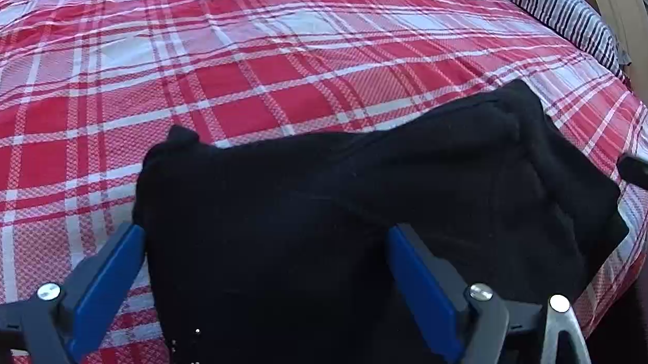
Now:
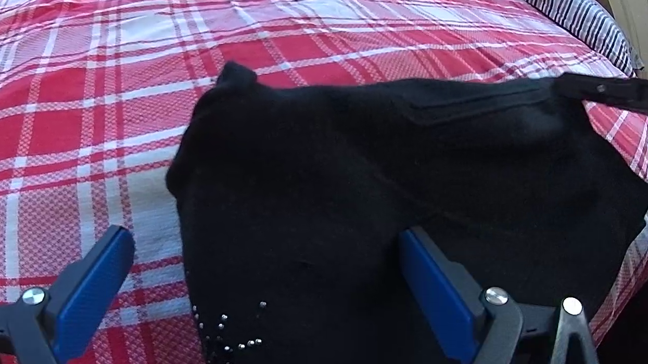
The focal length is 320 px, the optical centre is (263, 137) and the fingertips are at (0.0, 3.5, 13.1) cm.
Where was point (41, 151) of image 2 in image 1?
[30, 184]
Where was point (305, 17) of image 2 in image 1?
[281, 35]
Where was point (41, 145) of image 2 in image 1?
[30, 178]
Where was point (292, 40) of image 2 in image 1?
[267, 61]
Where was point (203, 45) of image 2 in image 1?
[180, 70]
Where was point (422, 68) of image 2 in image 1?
[398, 85]
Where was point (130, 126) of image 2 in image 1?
[112, 158]
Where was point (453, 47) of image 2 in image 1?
[431, 59]
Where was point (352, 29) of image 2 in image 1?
[329, 45]
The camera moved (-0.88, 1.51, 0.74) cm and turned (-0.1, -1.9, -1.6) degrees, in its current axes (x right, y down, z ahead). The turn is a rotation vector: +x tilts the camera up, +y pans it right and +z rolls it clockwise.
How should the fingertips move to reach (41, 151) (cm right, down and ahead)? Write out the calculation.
Match in image 1: (30, 184)
Lens distortion: too large to triangulate
Estimated depth ≈ 14.3 cm
Right of the camera ≈ -12.0 cm
Down from the camera ≈ 0.8 cm
From the fingertips = (right, down, depth) - fingertips = (-12.0, 0.8, 14.3) - (0.0, 3.5, 13.1) = (-12.0, -2.7, 1.2) cm
Is that point where the fingertips would close? no
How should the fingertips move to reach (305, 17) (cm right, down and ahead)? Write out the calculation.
Match in image 1: (281, 35)
Lens distortion: too large to triangulate
Estimated depth ≈ 26.2 cm
Right of the camera ≈ 3.7 cm
Down from the camera ≈ -10.4 cm
From the fingertips = (right, down, depth) - fingertips = (3.7, -10.4, 26.2) - (0.0, 3.5, 13.1) = (3.7, -13.9, 13.1) cm
Is that point where the fingertips would close? no
